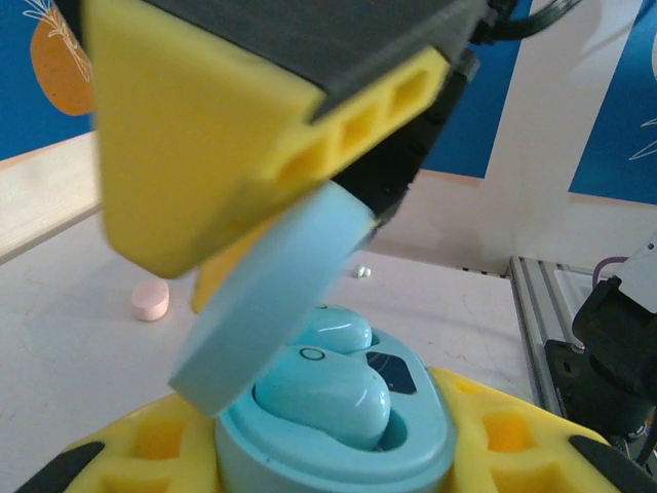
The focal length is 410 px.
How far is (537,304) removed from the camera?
0.567m

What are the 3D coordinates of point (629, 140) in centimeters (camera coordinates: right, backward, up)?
(41.8, -55.5, 14.7)

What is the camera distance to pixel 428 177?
2.147ft

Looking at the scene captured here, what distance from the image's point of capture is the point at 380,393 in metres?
0.060

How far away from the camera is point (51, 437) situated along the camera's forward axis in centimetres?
35.2

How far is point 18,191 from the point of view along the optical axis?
592mm

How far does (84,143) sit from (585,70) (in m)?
0.783

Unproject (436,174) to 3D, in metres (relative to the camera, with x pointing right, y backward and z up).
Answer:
(0.173, -0.648, 0.115)

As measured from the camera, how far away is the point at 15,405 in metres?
0.376

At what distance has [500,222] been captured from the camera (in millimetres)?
660

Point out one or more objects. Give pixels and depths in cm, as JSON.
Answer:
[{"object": "lid", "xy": [272, 298], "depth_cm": 5.2}, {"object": "teal case", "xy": [411, 452], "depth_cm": 5.5}]

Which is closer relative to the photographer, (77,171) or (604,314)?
(604,314)

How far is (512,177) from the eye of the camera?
2.032 ft

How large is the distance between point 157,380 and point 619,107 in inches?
26.28

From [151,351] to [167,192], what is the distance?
1.451 feet

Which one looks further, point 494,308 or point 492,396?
point 494,308

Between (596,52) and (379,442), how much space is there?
636mm

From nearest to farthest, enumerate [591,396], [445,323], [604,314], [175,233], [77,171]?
[175,233], [604,314], [591,396], [445,323], [77,171]
